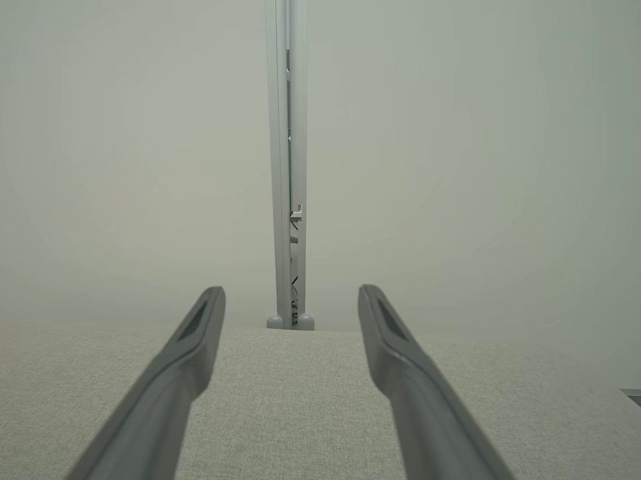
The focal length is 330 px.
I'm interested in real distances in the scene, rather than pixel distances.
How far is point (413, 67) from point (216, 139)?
39.6 centimetres

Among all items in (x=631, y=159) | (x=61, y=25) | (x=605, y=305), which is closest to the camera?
(x=61, y=25)

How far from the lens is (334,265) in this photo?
0.740 metres

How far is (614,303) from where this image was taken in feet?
2.464

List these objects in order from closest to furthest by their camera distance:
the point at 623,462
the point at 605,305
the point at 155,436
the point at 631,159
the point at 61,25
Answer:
the point at 155,436
the point at 623,462
the point at 61,25
the point at 631,159
the point at 605,305

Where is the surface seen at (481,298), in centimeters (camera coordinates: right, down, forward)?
(34.3, 12.6, 75.5)

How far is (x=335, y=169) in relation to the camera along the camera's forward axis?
0.679 m

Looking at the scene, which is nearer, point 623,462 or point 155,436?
point 155,436

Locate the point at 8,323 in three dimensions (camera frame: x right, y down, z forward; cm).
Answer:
(-49.2, 13.2, 46.4)

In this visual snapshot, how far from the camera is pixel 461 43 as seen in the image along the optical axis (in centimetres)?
61.1

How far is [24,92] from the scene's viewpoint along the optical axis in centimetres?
61.4

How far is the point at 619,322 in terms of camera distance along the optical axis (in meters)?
0.765

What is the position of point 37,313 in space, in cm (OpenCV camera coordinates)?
(-71.8, 18.7, 76.1)

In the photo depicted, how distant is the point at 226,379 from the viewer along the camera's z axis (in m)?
0.348

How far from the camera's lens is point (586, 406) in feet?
1.142

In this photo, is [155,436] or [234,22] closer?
[155,436]

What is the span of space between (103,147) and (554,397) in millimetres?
834

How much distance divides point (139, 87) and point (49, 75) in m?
0.197

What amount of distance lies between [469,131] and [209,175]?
514 millimetres

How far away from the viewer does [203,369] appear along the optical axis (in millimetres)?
82

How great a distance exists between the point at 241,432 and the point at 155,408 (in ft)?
0.834

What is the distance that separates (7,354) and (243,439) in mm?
347

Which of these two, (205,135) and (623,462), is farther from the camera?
(205,135)
